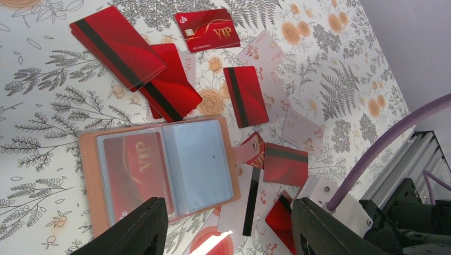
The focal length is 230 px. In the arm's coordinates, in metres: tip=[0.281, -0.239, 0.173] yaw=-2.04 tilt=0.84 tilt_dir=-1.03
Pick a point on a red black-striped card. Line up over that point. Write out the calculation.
Red black-striped card: at (241, 79)
Spot straight below the gripper: (149, 195)
Offset right in the picture ~ 0.113 m
Offset up in the picture ~ 0.154 m
Picture right, in the arm's axes = (cos(yaw), sin(yaw)) = (cos(-2.04), sin(-2.04)) = (-0.452, -0.892)
Picture up, in the arm's axes = (-sin(yaw), cos(yaw)) = (0.892, -0.452)
Move = offset right * picture right + offset up * picture up = 0.113 * (-0.452, -0.892) + 0.154 * (0.892, -0.452) = (0.086, -0.170) m
Target = tip + move = (0.281, -0.239) + (0.086, -0.170) = (0.367, -0.409) m
Length of the move = sqrt(0.086**2 + (-0.170)**2) = 0.191 m
Lined up to begin with (within 0.02 m)? 0.191 >= 0.02, so no
